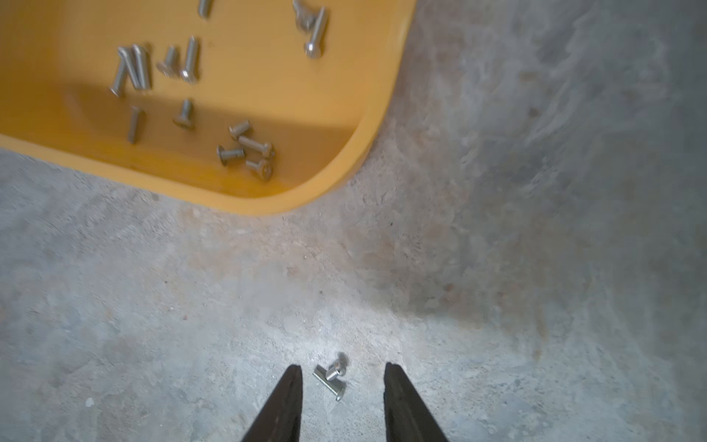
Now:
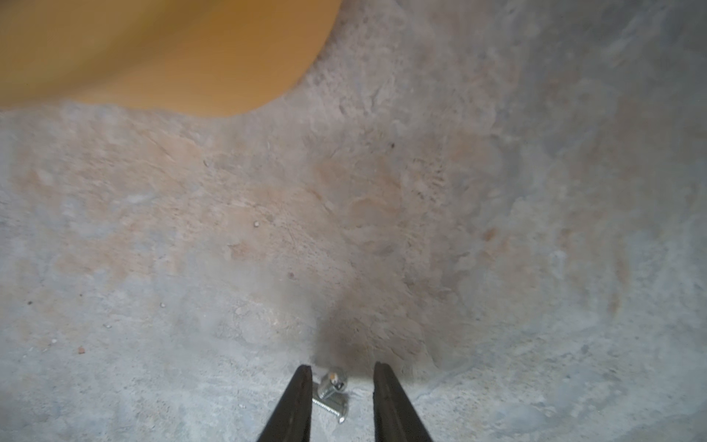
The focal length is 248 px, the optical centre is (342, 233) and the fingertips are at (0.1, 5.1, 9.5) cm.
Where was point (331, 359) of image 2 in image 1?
[337, 353]
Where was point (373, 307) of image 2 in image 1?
[369, 322]
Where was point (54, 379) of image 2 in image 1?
[164, 333]
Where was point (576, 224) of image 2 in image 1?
[507, 290]
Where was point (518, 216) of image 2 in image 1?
[468, 278]
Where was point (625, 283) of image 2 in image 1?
[544, 337]
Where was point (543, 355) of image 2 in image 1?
[486, 381]
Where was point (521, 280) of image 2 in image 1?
[470, 322]
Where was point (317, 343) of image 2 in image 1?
[330, 341]
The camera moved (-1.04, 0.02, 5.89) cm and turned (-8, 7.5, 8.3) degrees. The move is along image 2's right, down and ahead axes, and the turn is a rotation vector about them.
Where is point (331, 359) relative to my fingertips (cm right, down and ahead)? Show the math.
In image 1: (337, 353)
Lens distortion: small
Corrected for the turn = (337, 353) rotated by (8, -7.5, -8.3) degrees = (320, 315)
Shift in y = 315 - 359 = -44 px
Pixels from centre = 315 - 233 = 82 px
Depth = (focal length * move down - pixels from centre * move ahead) / shift = (248 * 0.02 - 82 * 5.89) / (-44) = (4.96 - 482.98) / (-44) = -478.02 / (-44) = 10.9 cm
Right of the camera: about -0.5 cm
Down from the camera: about 5.1 cm
From the fingertips = (right, down, depth) - fingertips = (-0.5, 5.1, 10.9) - (0.1, 5.1, 9.5) = (-0.6, 0.0, 1.4) cm
If I closed now, would that point be between the fingertips? maybe
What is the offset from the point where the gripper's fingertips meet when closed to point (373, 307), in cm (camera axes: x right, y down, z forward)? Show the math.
In image 1: (369, 322)
Lens distortion: small
Corrected for the turn = (369, 322) rotated by (8, -7.5, -8.3) degrees = (346, 282)
Shift in x = 346 - 373 = -27 px
Pixels from centre = 346 - 342 = 4 px
Depth = (focal length * move right - pixels from centre * move ahead) / shift = (248 * (-1.04) - 4 * 5.89) / (-27) = (-257.92 - 23.56) / (-27) = -281.48 / (-27) = 10.4 cm
Right of the camera: about 1.3 cm
Down from the camera: about 2.9 cm
From the fingertips = (right, down, depth) - fingertips = (1.3, 2.9, 10.4) - (0.1, 5.1, 9.5) = (1.2, -2.2, 0.9) cm
If I closed now, would that point be between the fingertips? no
